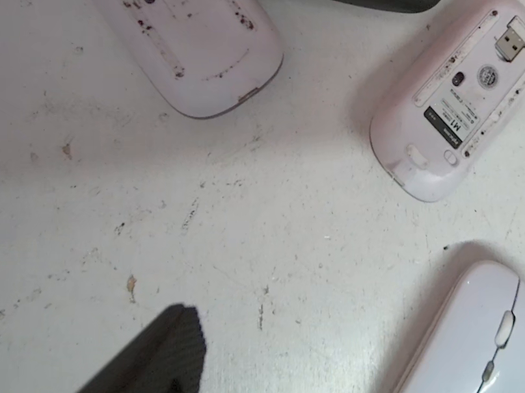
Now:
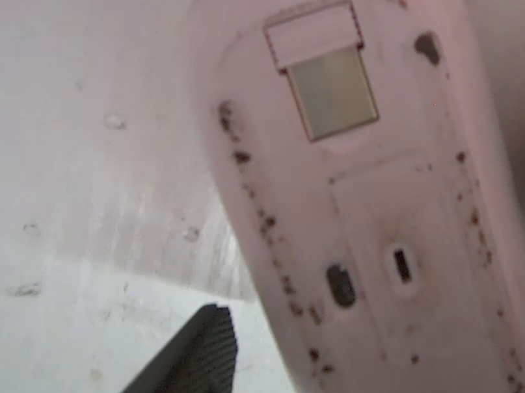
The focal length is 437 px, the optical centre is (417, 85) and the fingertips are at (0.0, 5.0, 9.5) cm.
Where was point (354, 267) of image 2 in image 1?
out of view
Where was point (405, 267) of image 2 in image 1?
out of view
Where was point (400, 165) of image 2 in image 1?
out of view
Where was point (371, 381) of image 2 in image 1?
[172, 28]
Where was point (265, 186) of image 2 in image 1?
out of view
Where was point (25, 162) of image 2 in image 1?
out of view
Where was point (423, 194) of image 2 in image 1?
out of view
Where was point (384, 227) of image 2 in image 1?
out of view
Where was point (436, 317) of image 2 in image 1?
out of view
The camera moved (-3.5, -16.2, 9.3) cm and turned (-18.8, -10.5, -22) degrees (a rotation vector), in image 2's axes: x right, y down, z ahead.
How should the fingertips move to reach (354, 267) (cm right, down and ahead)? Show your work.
Match in image 1: out of view, so can't triangulate
Depth ≈ 7.8 cm
Right of the camera ≈ -1.1 cm
Down from the camera ≈ 3.0 cm
Offset = (right, down, depth) - fingertips = (-1.1, 3.0, 7.8) - (0.0, 5.0, 9.5) = (-1.1, -2.0, -1.7) cm
Between the fingers? no
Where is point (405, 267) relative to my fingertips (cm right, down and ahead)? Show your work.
Match in image 1: out of view, so can't triangulate
Depth ≈ 7.9 cm
Right of the camera ≈ -0.2 cm
Down from the camera ≈ 3.1 cm
Offset = (right, down, depth) - fingertips = (-0.2, 3.1, 7.9) - (0.0, 5.0, 9.5) = (-0.2, -1.9, -1.6) cm
Between the fingers? no
